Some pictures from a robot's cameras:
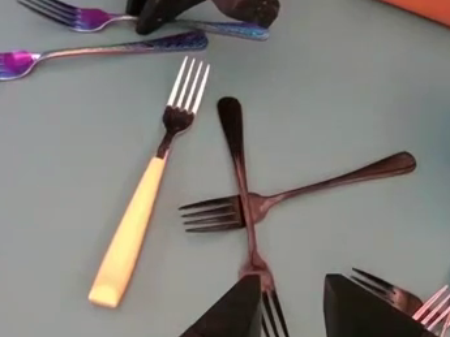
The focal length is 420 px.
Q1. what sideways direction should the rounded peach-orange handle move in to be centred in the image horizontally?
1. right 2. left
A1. 1

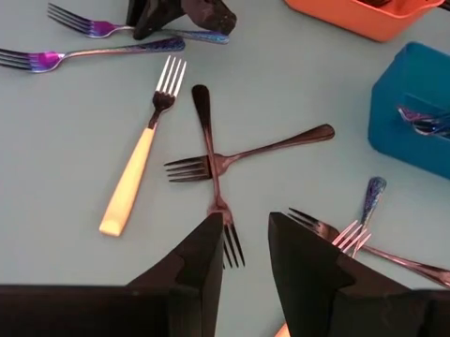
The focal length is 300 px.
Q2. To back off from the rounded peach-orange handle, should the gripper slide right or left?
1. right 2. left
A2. 1

